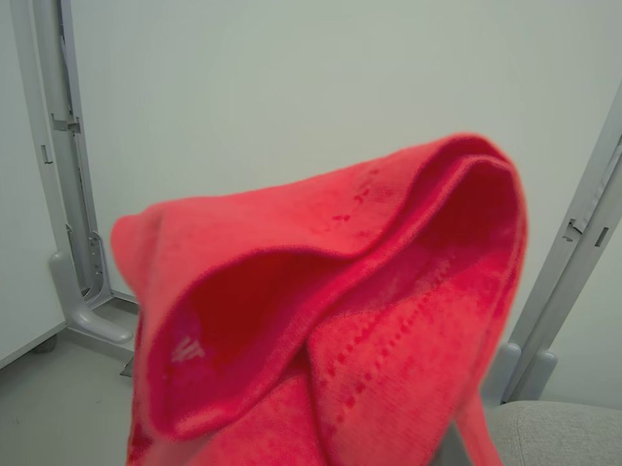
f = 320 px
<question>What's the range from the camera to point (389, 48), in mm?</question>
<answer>about 511 millimetres</answer>
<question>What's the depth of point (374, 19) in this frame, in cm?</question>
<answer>about 50.1 centimetres</answer>
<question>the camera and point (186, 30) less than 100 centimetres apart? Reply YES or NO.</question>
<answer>YES</answer>
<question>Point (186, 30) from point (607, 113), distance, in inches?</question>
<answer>about 28.2 inches</answer>
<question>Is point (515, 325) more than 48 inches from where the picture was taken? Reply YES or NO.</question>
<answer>NO</answer>
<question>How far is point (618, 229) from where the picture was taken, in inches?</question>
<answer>about 18.7 inches</answer>
